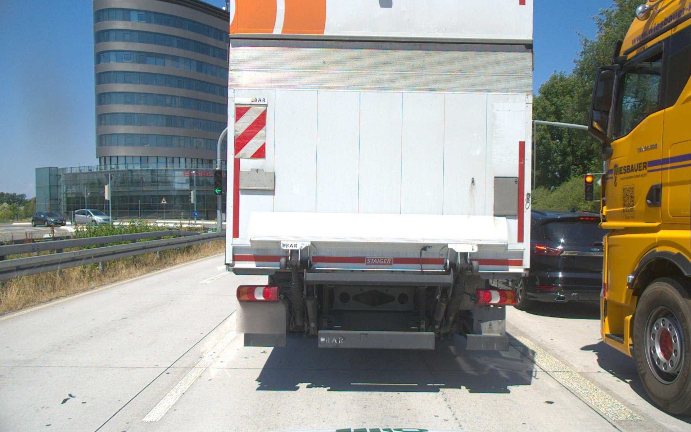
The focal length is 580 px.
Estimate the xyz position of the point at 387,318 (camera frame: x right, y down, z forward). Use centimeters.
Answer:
(33, 92, 530)

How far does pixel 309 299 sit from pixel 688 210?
13.6ft

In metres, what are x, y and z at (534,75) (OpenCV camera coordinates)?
(1.51, -1.08, 4.78)

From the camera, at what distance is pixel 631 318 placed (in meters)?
5.37

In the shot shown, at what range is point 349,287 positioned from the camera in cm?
521

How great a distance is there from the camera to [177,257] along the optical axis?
1842cm

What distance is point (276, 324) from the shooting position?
5008mm

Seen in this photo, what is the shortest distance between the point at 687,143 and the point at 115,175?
49480 millimetres

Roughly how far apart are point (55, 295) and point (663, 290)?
9.75 meters

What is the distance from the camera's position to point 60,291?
10.7 metres

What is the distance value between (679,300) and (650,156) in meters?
1.27

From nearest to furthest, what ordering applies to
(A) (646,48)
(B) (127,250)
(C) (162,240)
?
(A) (646,48) < (B) (127,250) < (C) (162,240)

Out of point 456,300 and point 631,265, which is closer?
point 631,265

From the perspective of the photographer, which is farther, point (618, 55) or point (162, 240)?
point (162, 240)

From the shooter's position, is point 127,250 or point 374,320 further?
point 127,250

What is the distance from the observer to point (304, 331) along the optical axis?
5025 mm

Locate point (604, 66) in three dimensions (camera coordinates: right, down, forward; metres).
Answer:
(2.45, -1.35, 5.63)

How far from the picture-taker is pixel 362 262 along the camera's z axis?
4.79 m

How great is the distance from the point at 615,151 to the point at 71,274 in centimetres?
1137

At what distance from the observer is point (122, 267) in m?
14.4

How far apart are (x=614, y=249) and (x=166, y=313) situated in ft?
20.8

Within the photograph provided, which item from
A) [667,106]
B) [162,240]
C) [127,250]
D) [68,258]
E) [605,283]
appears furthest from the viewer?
[162,240]

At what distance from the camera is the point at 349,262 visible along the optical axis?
4.78 metres
